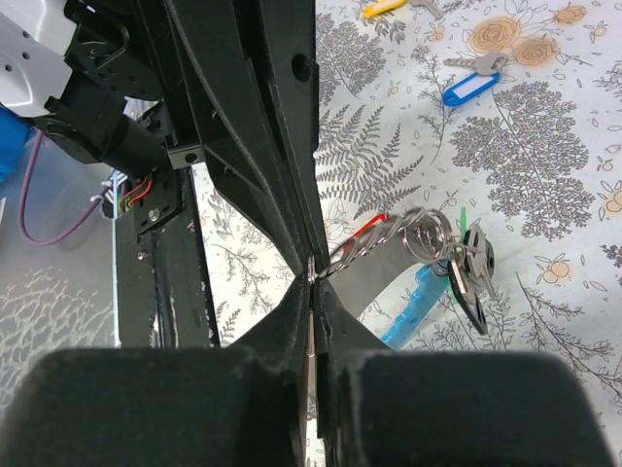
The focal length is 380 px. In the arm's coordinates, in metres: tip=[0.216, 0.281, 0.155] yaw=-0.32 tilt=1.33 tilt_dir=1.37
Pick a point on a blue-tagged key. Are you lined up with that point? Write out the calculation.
Blue-tagged key: at (466, 86)
Spot straight below the gripper: (408, 340)
Offset right in the image ≈ 0.071 m
Offset up in the image ≈ 0.202 m
Image right, in the arm's axes = (cos(yaw), sin(yaw)) = (cos(-0.32), sin(-0.32)) = (0.949, -0.315)
Image up, in the arm's axes = (-sin(yaw), cos(yaw)) = (0.315, 0.949)
Move = offset right × image right + offset up × image up = 0.071 × (0.949, -0.315) + 0.202 × (0.315, 0.949) = (0.131, 0.169) m
New position = tip + move = (0.216, 0.281) + (0.131, 0.169) = (0.347, 0.450) m
Distance to move = √(0.131² + 0.169²) = 0.214 m
Lined up (within 0.02 m)? 0.214 ≥ 0.02, so no
